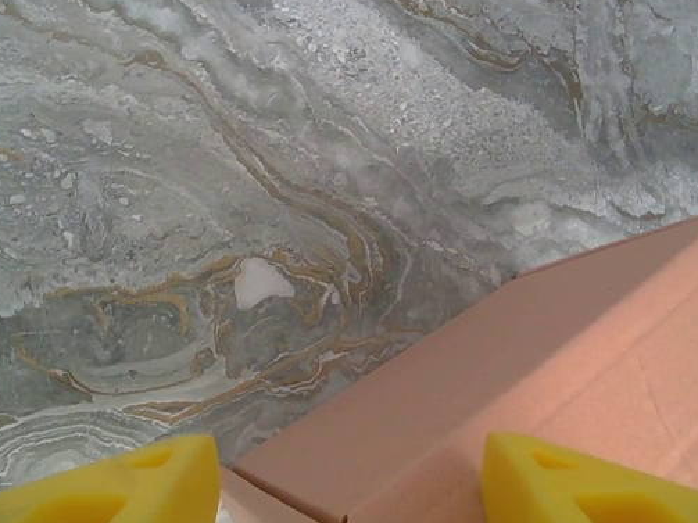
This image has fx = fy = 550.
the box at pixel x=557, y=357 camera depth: 11.4 centimeters
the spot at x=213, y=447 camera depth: 9.1 centimeters
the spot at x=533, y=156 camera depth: 26.3 centimeters
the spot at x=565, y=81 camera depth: 28.3 centimeters
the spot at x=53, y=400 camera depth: 16.3 centimeters
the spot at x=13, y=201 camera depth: 16.9 centimeters
